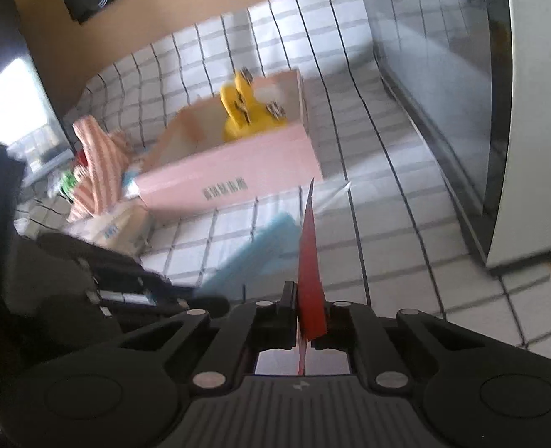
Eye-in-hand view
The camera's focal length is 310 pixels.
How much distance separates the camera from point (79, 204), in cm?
42.7 centimetres
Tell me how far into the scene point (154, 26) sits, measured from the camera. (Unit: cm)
43.2 centimetres
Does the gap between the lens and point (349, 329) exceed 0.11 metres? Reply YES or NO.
NO
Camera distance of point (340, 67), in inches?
16.6 inches
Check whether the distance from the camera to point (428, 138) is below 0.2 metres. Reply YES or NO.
NO
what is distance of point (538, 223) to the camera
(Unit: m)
0.137 metres
